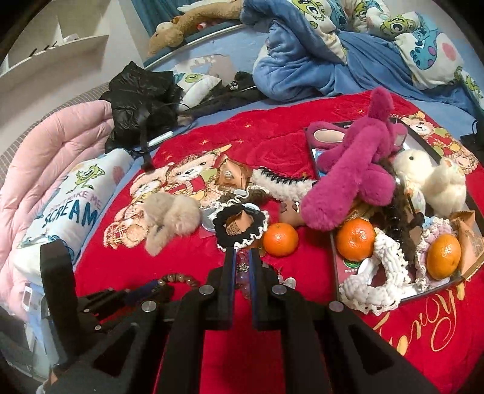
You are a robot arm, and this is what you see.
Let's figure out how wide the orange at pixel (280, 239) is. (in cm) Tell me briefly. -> For the orange at pixel (280, 239), the width is 3.8 cm.
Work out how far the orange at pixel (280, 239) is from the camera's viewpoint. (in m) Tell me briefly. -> The z-distance from the camera to the orange at pixel (280, 239) is 0.185 m.
